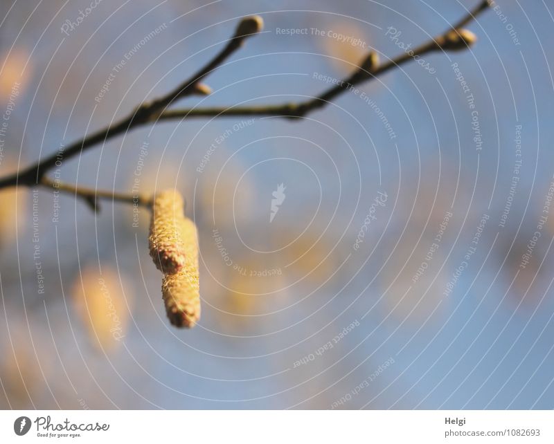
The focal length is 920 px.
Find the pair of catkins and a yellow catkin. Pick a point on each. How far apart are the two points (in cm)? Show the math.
Pair of catkins: pixel (176, 257), depth ≈ 21.4 cm
Yellow catkin: pixel (183, 282), depth ≈ 21.3 cm
Difference across the image ≈ 0.6 cm
Depth difference = 21.4 - 21.3 = 0.1 cm
Straight-line distance = √(difference across the image² + depth difference²) = √(0.6² + 0.1²) = 0.6 cm
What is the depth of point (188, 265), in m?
0.22
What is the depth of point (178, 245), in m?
0.22
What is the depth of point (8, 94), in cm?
32.1
